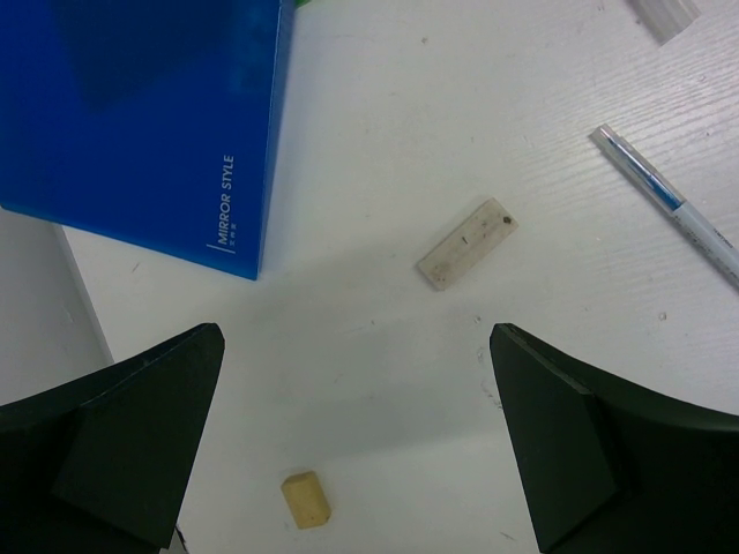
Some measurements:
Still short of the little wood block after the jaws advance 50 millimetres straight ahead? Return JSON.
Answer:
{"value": true}
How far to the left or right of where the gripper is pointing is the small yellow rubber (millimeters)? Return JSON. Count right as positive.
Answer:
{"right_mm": -37}
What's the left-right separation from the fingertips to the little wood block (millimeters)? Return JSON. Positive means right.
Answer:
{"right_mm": 54}
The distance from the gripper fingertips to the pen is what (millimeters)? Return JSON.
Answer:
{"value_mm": 172}
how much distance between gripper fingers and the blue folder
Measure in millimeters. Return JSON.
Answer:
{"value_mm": 229}
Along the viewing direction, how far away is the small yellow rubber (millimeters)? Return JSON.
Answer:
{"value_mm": 291}
